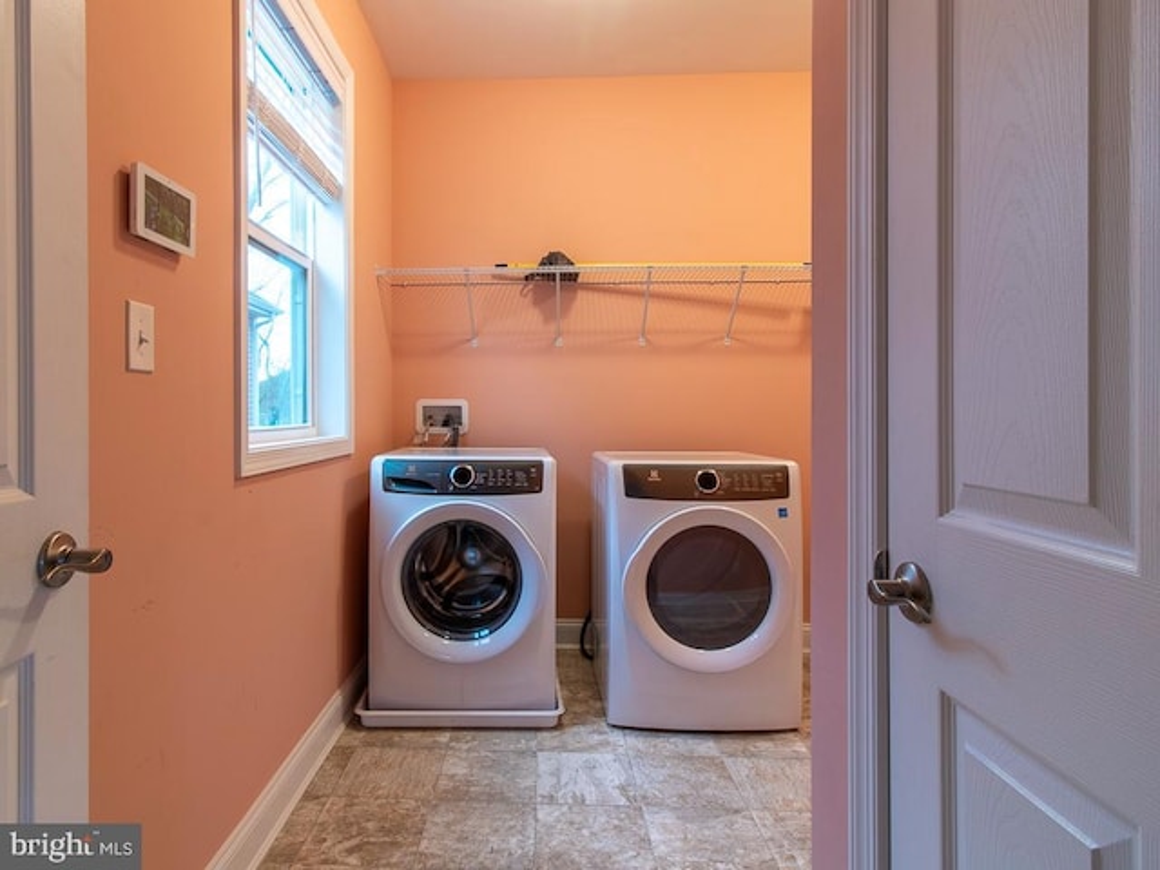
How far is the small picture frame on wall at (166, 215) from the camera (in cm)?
90.5
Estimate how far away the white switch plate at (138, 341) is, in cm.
86.5
